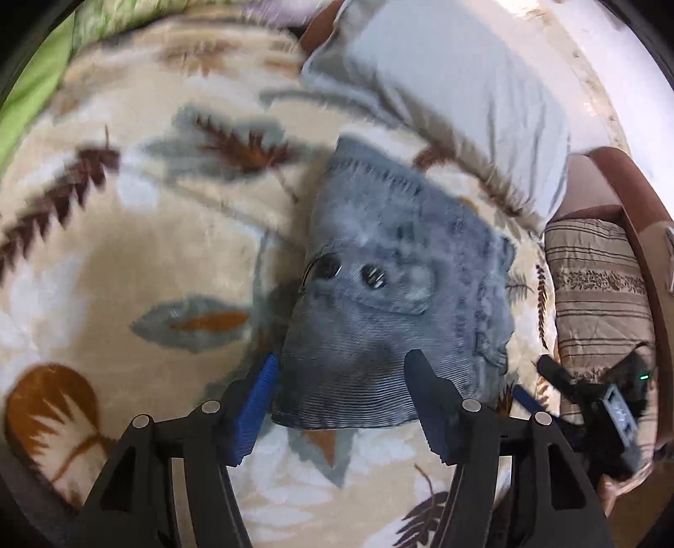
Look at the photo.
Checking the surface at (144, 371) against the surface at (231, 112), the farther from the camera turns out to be the surface at (231, 112).
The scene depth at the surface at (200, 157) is nineteen centimetres.
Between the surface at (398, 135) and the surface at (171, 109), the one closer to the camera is the surface at (171, 109).
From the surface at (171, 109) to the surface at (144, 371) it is twenty-six centimetres.
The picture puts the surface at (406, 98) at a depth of thirty-six centimetres.
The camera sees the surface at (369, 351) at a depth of thirteen centimetres.
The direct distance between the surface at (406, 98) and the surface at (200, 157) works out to thirty-six centimetres.
